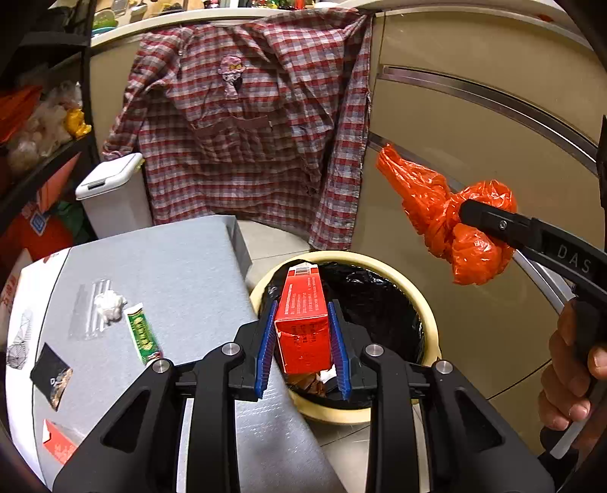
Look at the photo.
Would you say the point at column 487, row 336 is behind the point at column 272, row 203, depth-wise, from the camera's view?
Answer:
no
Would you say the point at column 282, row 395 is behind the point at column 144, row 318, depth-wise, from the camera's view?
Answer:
no
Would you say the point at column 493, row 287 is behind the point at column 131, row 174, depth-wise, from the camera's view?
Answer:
no
